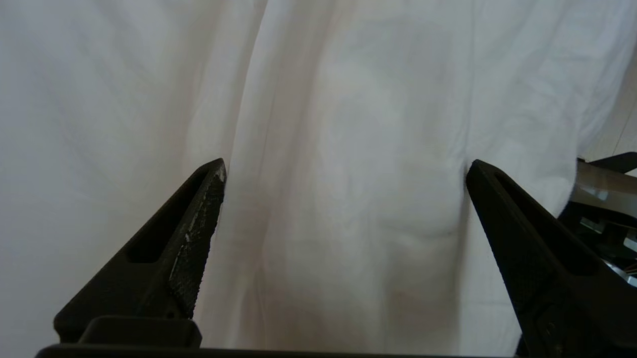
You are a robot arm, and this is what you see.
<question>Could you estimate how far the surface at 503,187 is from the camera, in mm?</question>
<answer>105</answer>
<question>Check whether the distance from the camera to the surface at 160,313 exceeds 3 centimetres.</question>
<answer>yes</answer>
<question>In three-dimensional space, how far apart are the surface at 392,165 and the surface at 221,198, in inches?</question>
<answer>2.5</answer>
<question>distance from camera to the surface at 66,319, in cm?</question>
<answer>6.3</answer>
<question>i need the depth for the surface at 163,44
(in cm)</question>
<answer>19.2</answer>
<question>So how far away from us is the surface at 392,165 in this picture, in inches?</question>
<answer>4.5</answer>
